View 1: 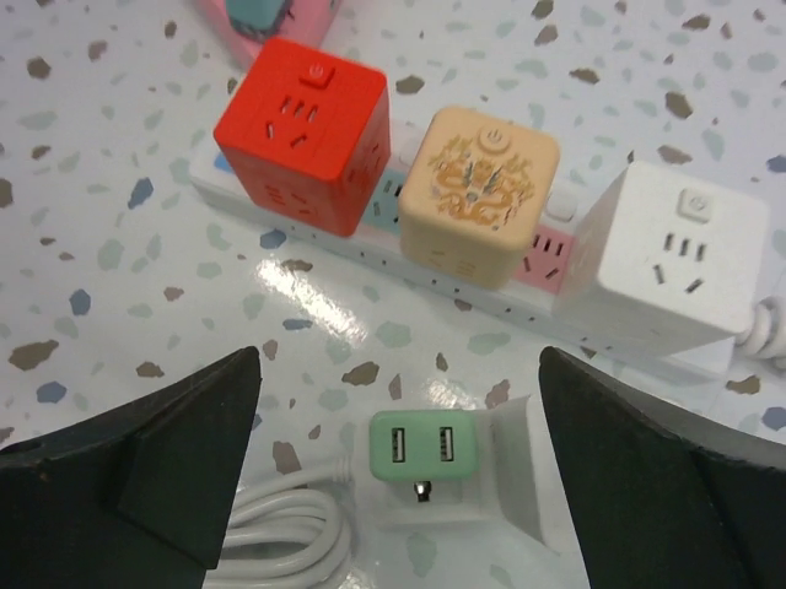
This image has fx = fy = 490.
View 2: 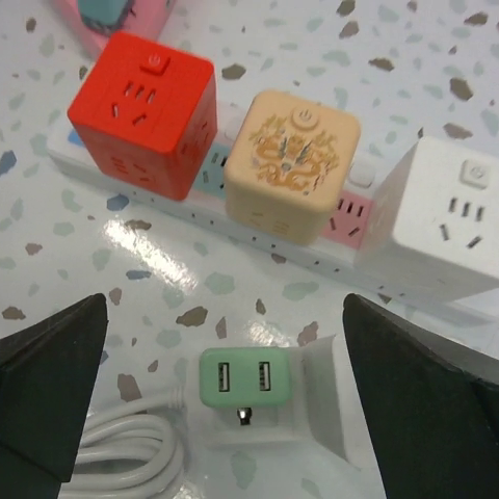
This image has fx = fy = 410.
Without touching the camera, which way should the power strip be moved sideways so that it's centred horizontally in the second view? left
